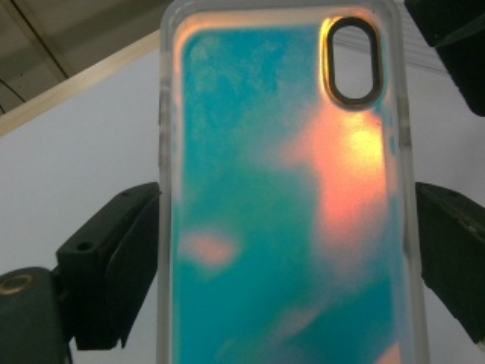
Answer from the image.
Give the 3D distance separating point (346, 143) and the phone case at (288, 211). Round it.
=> roughly 0.02 m
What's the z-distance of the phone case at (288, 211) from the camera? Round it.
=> roughly 0.08 m
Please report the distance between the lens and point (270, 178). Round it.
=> roughly 0.09 m
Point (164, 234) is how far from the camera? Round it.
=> roughly 0.09 m
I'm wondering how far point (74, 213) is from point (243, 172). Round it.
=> roughly 0.19 m
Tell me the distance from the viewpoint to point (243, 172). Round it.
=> roughly 0.09 m
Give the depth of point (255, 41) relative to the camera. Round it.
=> roughly 0.09 m
